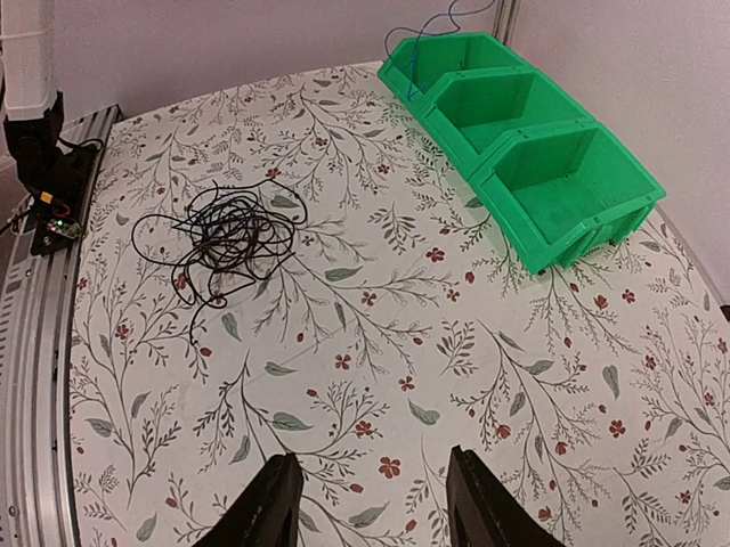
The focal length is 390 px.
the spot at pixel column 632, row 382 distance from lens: 292 mm.
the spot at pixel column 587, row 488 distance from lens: 245 mm.
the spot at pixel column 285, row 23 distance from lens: 539 mm.
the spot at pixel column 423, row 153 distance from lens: 448 mm.
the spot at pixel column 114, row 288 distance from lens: 345 mm.
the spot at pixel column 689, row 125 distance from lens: 347 mm.
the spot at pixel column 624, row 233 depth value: 351 mm.
